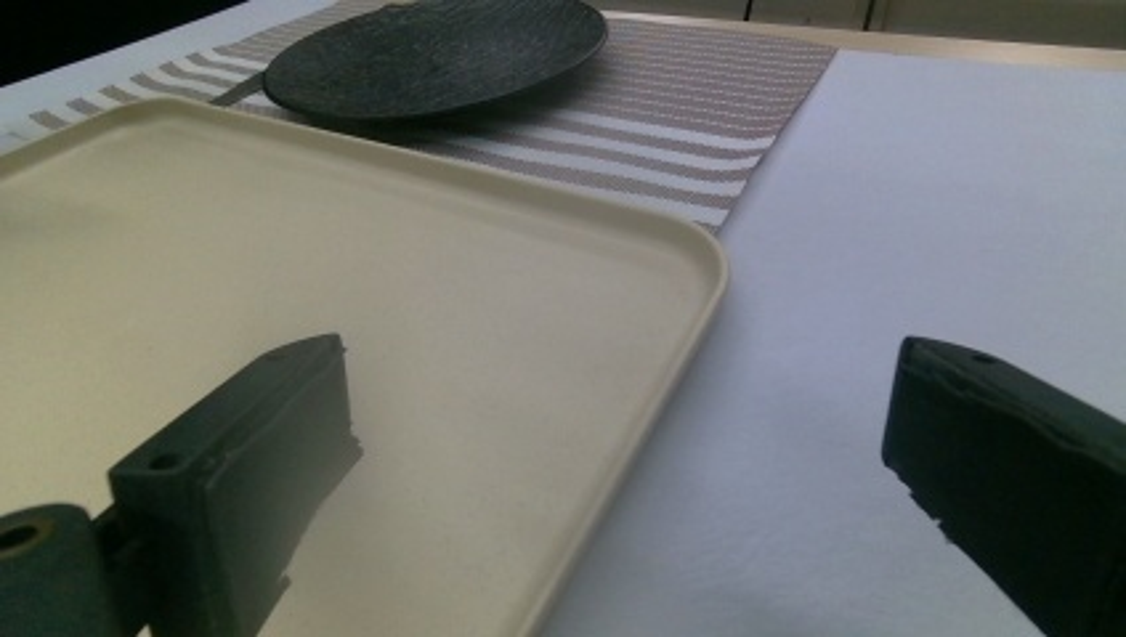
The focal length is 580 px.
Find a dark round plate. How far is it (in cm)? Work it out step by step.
Position in the image: (428, 59)
Edges: (262, 78), (602, 36)
Size in pixels = √((602 - 262)² + (78 - 36)²) = 343 px
Actual size ≈ 19.8 cm
Depth = focal length · actual size / size in pixels = 580 · 19.8 / 343 = 33.5 cm
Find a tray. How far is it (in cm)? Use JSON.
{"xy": [216, 232], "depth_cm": 25.1}
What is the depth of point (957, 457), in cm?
7.6
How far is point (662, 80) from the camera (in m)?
0.327
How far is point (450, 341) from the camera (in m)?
0.196
